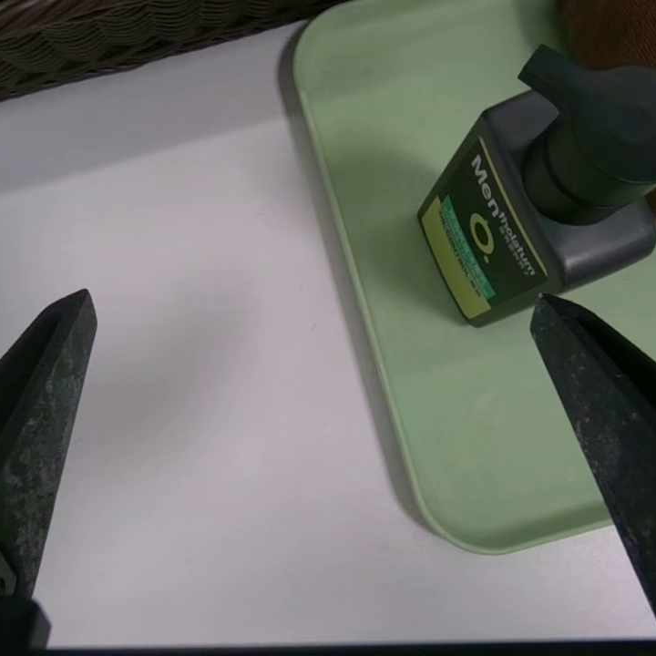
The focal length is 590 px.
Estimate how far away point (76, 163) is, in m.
0.297
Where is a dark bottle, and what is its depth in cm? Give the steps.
Location: (533, 215)
Endpoints: (470, 132), (648, 253)
Size in the image = √((648 - 470)² + (253 - 132)²) = 215 px
Actual size ≈ 6.7 cm
Distance from the camera = focal length × actual size / size in the image = 590 × 6.7 / 215 = 18.4 cm
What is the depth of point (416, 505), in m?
0.266
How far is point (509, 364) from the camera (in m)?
0.273
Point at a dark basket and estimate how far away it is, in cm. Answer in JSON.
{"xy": [87, 44], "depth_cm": 25.5}
